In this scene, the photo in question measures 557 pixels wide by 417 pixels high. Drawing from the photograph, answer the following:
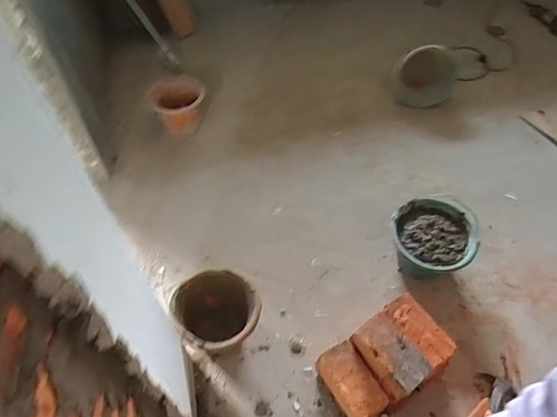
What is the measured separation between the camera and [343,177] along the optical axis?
1.75 metres

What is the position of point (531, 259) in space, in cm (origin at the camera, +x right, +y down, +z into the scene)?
(88.7, 18.1, 150.2)

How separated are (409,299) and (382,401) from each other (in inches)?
10.63

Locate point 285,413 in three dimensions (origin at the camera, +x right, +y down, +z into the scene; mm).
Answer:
(20, 573, 1194)

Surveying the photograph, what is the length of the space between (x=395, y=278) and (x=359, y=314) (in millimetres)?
181

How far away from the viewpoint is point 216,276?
1.23m

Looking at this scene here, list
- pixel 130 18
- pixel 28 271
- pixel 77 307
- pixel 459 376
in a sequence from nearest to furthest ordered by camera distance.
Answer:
pixel 28 271
pixel 77 307
pixel 459 376
pixel 130 18

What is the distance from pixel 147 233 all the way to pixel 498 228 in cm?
128.5

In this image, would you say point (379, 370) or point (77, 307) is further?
point (379, 370)

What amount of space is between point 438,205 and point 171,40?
131.4cm

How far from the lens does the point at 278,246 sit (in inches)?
61.46

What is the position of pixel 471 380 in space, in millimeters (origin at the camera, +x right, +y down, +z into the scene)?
(552, 494, 1227)

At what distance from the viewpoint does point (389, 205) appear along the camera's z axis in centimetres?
161.6

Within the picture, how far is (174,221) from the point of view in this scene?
1589 millimetres

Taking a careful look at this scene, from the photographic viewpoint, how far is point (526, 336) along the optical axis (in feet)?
4.37

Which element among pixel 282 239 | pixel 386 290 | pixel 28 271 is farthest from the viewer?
pixel 282 239

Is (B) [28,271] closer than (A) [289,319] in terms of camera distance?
Yes

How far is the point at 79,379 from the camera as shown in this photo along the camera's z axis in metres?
0.53

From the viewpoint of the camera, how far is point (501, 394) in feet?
3.79

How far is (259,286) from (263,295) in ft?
0.12

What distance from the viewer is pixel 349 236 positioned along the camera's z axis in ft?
5.03

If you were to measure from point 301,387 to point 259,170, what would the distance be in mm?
784
